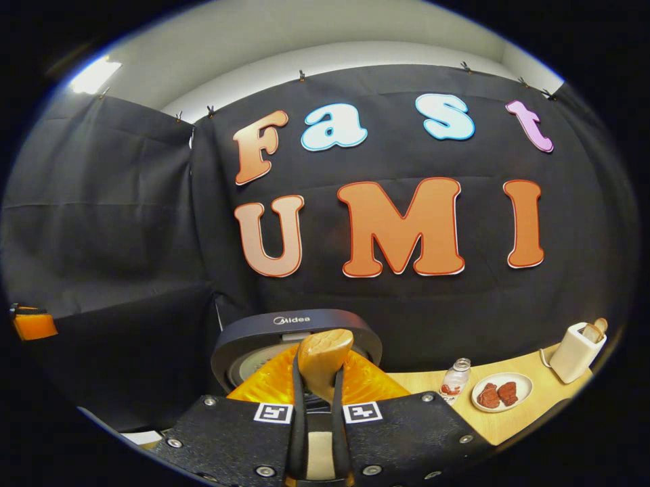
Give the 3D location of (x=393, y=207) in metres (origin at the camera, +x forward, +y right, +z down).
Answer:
(0.593, 0.196, -0.116)

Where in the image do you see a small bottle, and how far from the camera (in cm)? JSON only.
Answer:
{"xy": [454, 382], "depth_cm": 31.0}

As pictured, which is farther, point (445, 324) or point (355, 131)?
point (355, 131)

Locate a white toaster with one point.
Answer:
(576, 341)

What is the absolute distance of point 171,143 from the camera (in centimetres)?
75.1

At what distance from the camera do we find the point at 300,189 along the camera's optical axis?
0.69 meters

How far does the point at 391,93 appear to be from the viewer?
1.863 ft

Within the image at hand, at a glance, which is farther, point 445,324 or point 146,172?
point 146,172

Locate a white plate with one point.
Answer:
(520, 387)

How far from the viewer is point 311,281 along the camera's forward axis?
0.71m

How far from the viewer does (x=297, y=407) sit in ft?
0.21

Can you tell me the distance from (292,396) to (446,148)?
72.7 cm

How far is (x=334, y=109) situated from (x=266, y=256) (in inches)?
26.37

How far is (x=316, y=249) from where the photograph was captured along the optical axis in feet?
2.27

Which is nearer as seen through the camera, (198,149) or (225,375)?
(225,375)

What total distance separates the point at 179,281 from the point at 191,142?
0.82 m

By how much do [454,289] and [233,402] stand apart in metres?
0.65

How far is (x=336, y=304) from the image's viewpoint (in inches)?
26.83

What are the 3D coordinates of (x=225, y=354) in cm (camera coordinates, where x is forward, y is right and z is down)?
(18.7, -10.7, 13.7)

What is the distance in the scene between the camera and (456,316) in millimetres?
542
